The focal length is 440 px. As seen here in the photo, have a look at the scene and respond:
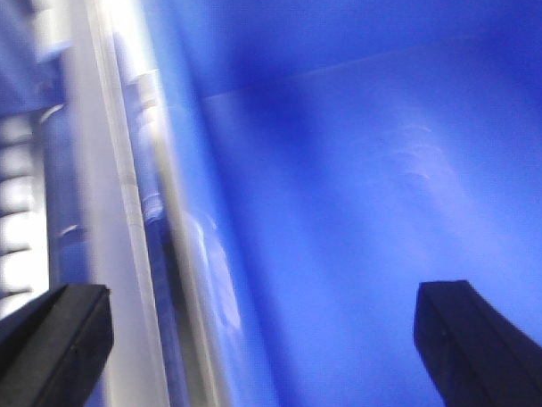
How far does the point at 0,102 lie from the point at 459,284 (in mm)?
427

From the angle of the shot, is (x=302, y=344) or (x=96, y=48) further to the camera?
(x=96, y=48)

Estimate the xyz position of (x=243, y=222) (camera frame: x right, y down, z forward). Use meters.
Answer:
(-0.022, 0.016, 0.359)

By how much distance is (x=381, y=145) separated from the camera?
39.8cm

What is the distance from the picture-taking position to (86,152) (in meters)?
0.373

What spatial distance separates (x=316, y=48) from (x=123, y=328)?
292 millimetres

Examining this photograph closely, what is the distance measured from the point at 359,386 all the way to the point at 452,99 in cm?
27.5

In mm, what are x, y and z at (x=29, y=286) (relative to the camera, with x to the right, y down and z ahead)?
(-177, 61, 324)

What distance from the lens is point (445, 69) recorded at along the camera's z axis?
17.20 inches

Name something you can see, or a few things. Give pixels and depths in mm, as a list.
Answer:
- blue bin (368, 168): 387 mm

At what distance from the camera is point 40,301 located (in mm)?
98

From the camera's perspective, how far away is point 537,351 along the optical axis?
0.085 m

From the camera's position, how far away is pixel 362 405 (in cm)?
29.5

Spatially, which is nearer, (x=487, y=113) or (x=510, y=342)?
(x=510, y=342)

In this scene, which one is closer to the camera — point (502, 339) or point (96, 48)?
point (502, 339)

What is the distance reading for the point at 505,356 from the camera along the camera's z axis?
0.085 m

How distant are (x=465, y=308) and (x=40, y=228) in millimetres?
337

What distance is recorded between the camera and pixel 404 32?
425mm
